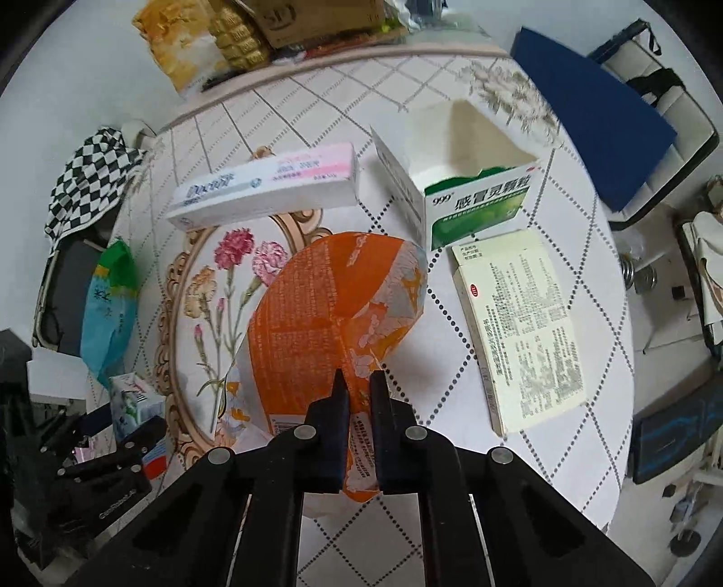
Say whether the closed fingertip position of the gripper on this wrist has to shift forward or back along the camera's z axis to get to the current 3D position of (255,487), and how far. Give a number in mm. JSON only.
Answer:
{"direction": "back", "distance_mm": 78}

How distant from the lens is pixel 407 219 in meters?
0.218

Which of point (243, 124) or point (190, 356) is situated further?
point (243, 124)

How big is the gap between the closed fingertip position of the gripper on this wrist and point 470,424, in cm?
9.9

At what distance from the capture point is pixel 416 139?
20.3cm

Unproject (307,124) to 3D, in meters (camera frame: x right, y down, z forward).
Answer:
(-0.063, -0.220, 0.279)

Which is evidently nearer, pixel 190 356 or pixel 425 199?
pixel 425 199

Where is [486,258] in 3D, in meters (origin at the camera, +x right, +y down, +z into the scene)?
(0.093, -0.035, 0.184)

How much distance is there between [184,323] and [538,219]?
354 millimetres

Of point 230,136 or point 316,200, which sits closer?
point 316,200

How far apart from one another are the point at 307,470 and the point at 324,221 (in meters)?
0.217

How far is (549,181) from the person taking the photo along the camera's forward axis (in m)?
0.198

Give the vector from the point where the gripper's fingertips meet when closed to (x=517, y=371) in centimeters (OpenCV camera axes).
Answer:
(10.6, 0.7, 3.3)

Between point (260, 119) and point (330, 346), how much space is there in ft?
1.185

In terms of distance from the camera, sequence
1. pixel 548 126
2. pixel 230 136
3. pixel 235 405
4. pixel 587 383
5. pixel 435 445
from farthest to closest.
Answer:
pixel 230 136, pixel 548 126, pixel 587 383, pixel 235 405, pixel 435 445

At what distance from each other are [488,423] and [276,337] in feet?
0.505

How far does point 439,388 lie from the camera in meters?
0.184

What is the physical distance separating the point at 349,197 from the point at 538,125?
23.6 cm

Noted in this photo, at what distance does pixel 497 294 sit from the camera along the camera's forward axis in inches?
6.97

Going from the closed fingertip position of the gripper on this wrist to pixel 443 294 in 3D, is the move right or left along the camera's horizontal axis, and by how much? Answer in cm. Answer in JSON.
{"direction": "right", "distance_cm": 6.2}

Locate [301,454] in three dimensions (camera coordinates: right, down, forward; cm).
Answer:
(-1.6, 4.1, 6.8)

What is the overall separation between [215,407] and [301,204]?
8.00 inches

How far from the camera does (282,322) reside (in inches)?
4.73

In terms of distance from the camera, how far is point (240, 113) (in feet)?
1.062

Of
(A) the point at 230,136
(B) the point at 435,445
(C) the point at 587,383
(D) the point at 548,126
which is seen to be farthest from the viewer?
(A) the point at 230,136

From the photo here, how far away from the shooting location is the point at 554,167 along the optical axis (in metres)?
0.199

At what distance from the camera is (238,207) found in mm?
244
